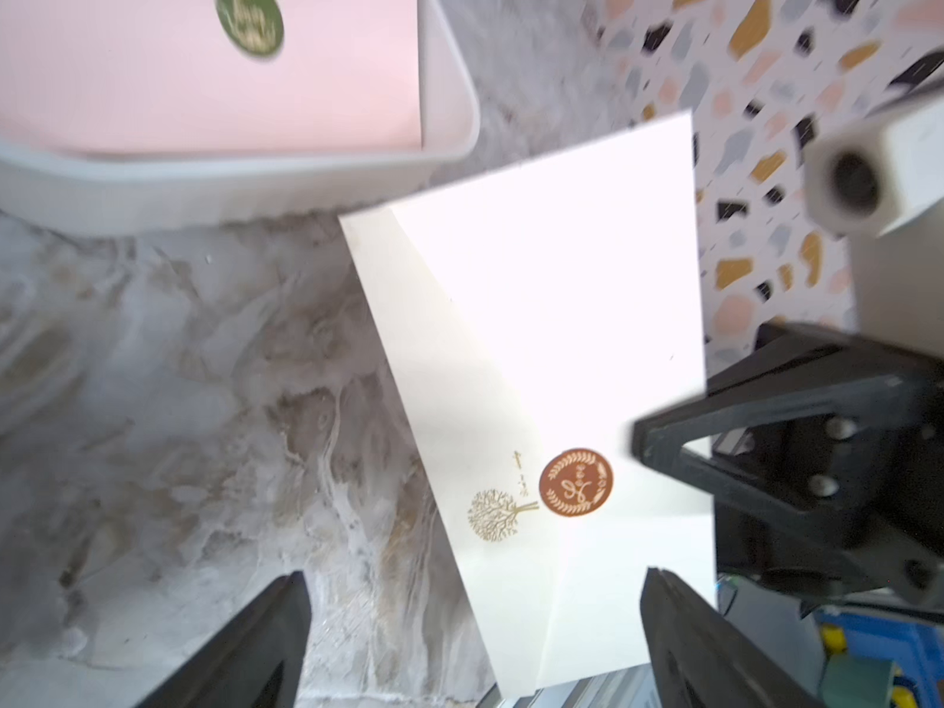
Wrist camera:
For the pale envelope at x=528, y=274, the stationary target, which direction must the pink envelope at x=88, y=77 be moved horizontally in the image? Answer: right
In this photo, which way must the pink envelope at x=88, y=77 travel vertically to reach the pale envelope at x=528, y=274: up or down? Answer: down
